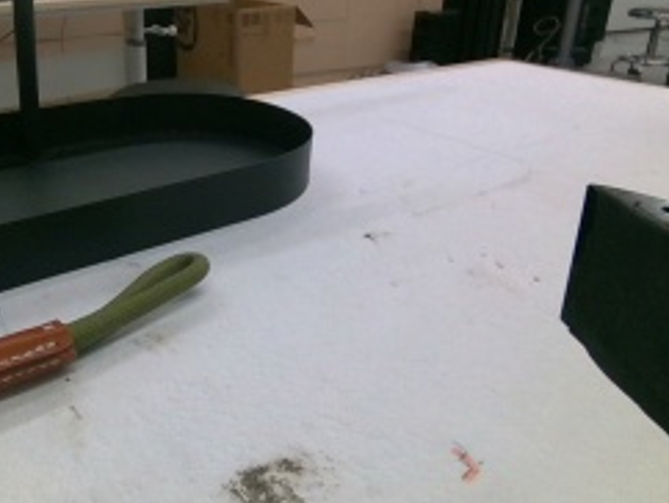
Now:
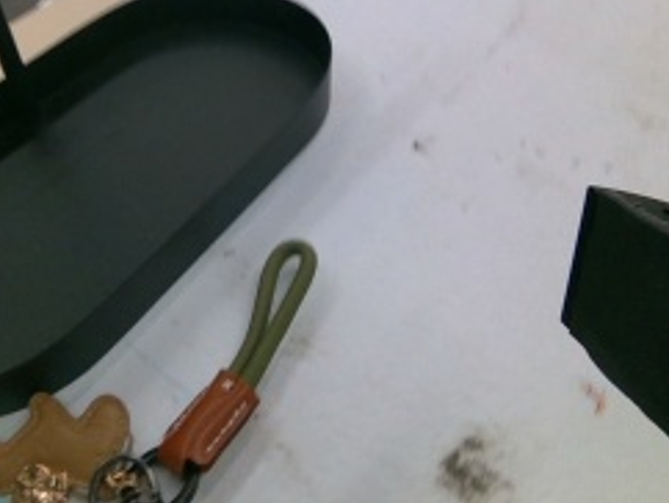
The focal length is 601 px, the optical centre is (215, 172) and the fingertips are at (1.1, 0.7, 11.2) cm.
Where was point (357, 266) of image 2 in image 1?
[253, 300]
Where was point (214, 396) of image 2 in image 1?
[29, 333]
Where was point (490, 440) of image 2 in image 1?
[312, 469]
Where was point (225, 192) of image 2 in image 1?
[146, 199]
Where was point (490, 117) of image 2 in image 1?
[458, 232]
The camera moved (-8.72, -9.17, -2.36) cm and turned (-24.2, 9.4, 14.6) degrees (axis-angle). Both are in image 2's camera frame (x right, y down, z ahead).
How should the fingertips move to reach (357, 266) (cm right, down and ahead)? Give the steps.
In image 1: (253, 300)
Lens distortion: small
Corrected for the turn = (253, 300) rotated by (24.2, -9.4, -14.6) degrees = (152, 44)
Shift in y = 44 − 266 = -222 px
Pixels from centre = 44 − 172 = -128 px
Depth = (focal length × move down − pixels from centre × move ahead) ÷ shift = (601 × (-9.17) − (-128) × (-2.36)) ÷ (-222) = (-5511.17 − 302.08) ÷ (-222) = -5813.25 ÷ (-222) = 26.2 cm
Right of the camera = (x − centre x) × depth ÷ focal length = (357 − 215) × 26.2 ÷ 601 = 6.2 cm
Down from the camera = (y − centre y) × depth ÷ focal length = (266 − 172) × 26.2 ÷ 601 = 4.1 cm
Offset = (right, down, depth) − fingertips = (6.2, 4.1, 26.2) − (1.1, 0.7, 11.2) = (5.1, 3.4, 15.0) cm
Between the fingers? no
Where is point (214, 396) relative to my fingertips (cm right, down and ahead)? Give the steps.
In image 1: (29, 333)
Lens distortion: small
Corrected for the turn = (29, 333) rotated by (24.2, -9.4, -14.6) degrees = (-60, 134)
Shift in x = -60 − 214 = -274 px
Pixels from centre = -60 − 215 = -275 px
Depth = (focal length × move right − pixels from centre × move ahead) ÷ shift = (601 × (-8.72) − (-275) × (-2.36)) ÷ (-274) = (-5240.72 − 649) ÷ (-274) = -5889.72 ÷ (-274) = 21.5 cm
Right of the camera = (x − centre x) × depth ÷ focal length = (214 − 215) × 21.5 ÷ 601 = 0.0 cm
Down from the camera = (y − centre y) × depth ÷ focal length = (396 − 172) × 21.5 ÷ 601 = 8.0 cm
Offset = (right, down, depth) − fingertips = (0.0, 8.0, 21.5) − (1.1, 0.7, 11.2) = (-1.1, 7.3, 10.3) cm
Between the fingers? no
